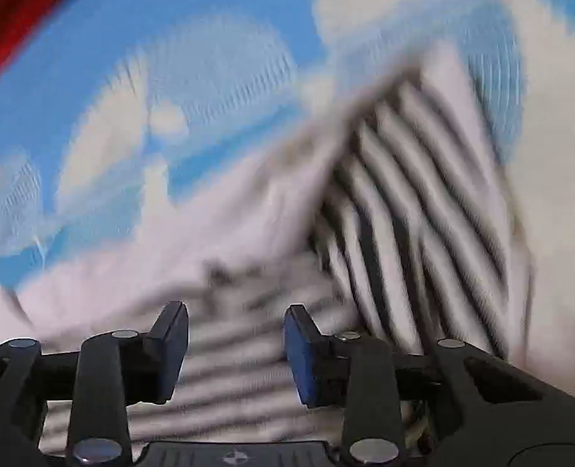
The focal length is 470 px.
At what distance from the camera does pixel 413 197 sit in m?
0.21

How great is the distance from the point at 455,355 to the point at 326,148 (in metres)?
0.16

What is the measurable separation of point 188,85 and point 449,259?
28.3 centimetres

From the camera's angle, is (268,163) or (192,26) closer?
(268,163)

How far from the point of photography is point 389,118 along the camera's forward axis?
229 mm

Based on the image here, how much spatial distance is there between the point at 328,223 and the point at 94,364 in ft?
0.50

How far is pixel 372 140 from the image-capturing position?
0.749 feet

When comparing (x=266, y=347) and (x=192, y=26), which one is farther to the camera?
(x=192, y=26)

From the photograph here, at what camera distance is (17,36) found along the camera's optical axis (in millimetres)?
647

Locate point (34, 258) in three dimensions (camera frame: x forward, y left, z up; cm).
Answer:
(42.0, 25.2, -2.8)

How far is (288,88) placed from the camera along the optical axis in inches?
12.83

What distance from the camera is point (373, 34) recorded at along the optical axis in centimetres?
30.1

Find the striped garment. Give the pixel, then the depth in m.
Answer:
(417, 173), 0.214 m

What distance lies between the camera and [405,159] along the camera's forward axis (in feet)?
0.72

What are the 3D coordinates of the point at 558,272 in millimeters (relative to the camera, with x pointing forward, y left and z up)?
(197, -130, -20)

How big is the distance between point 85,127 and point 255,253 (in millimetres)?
326

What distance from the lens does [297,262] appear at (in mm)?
221
